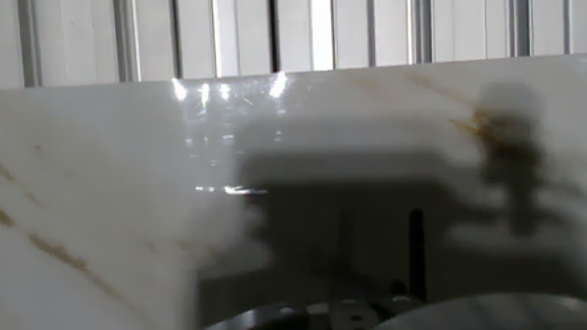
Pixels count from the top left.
please estimate depth for the point at [273, 89]
[cm] Digits only.

28.2

What distance is the point at [384, 88] from the camera at? [cm] Digits only.

28.6

How far from the camera would you say the point at [166, 115] is? [cm] Digits only.

28.0

Need depth of the point at [179, 168] from the camera. [cm] Digits only.

28.3

The point at [419, 200] is how far from the camera? [cm] Digits only.

29.1

Camera-to-point at [64, 105] range? [cm] Digits only.

27.7

